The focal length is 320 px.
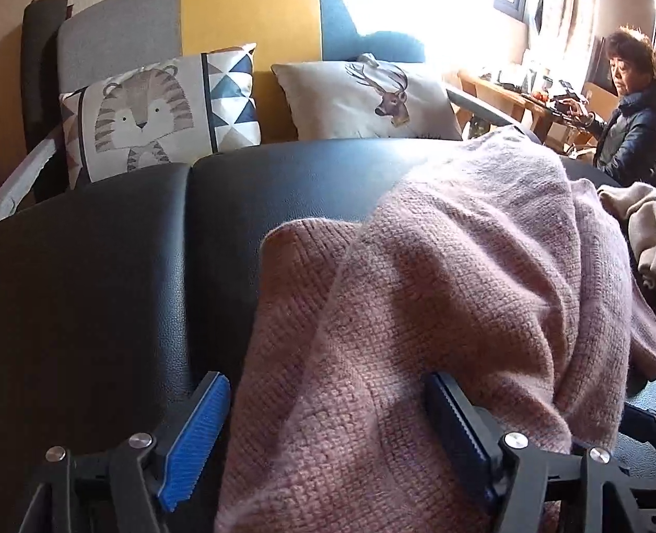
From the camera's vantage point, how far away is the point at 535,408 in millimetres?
94

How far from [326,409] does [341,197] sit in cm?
25.0

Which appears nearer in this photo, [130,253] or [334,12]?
[130,253]

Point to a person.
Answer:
(642, 131)

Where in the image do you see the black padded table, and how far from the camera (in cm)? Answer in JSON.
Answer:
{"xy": [72, 288], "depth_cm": 21.5}

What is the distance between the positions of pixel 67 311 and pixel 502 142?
420 mm

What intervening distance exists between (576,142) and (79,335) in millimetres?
1710

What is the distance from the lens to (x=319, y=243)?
155mm

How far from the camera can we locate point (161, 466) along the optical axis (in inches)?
2.52

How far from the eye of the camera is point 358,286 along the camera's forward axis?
0.435 feet

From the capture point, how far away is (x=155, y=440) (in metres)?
0.072

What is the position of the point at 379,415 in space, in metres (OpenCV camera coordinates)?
(0.018, 0.051, 0.101)

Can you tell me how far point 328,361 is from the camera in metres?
0.114

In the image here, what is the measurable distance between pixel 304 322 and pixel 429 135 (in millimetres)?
818

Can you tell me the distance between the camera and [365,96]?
2.386ft

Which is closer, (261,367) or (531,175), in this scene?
(261,367)

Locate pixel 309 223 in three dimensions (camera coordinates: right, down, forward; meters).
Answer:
(-0.009, -0.022, 0.162)

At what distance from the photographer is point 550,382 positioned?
0.347 ft

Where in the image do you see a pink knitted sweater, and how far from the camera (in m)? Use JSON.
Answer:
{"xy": [464, 262], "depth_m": 0.136}

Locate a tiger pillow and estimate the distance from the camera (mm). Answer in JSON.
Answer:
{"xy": [151, 116], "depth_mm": 602}

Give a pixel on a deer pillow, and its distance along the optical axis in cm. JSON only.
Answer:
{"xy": [370, 95], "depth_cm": 73.2}

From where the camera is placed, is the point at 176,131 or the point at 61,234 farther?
the point at 176,131

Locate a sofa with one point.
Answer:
(250,11)
